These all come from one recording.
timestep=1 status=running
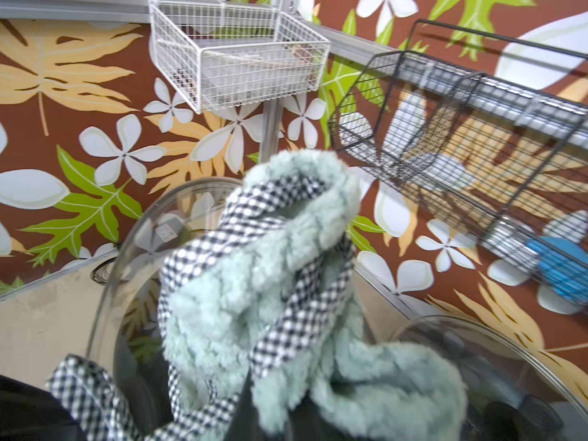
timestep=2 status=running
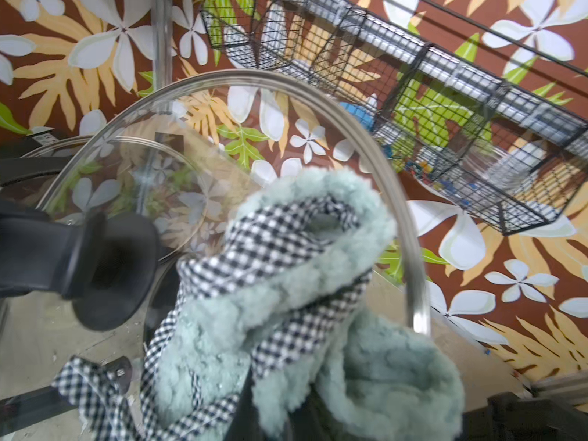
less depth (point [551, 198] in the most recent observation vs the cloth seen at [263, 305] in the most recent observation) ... cloth seen at [263, 305] in the most recent observation
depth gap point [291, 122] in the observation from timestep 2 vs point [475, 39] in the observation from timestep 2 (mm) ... 212
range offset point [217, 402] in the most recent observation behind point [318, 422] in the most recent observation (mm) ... 24
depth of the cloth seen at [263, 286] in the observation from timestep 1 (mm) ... 60
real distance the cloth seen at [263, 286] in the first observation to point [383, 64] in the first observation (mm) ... 467
